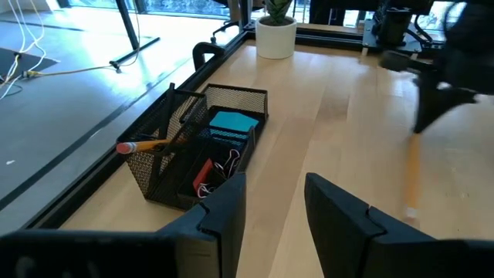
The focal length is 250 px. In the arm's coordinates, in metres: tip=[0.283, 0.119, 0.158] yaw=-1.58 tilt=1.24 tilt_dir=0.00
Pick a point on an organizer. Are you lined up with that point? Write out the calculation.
Organizer: pixel (165, 167)
Going straight down, the gripper lands: below the picture
Offset right in the picture ≈ -0.117 m
Offset up in the picture ≈ 0.145 m
Picture right, in the arm's axes = (cos(yaw), sin(yaw)) = (cos(-1.58), sin(-1.58)) = (-0.009, -1.000)
Picture up, in the arm's axes = (-sin(yaw), cos(yaw)) = (1.000, -0.009)
Move = offset right × picture right + offset up × picture up = -0.117 × (-0.009, -1.000) + 0.145 × (1.000, -0.009) = (0.146, 0.116) m
Target = tip + move = (0.283, 0.119) + (0.146, 0.116) = (0.429, 0.235) m
Distance to move = √(0.146² + 0.116²) = 0.186 m
Lined up (within 0.02 m)? 0.186 ≥ 0.02, so no
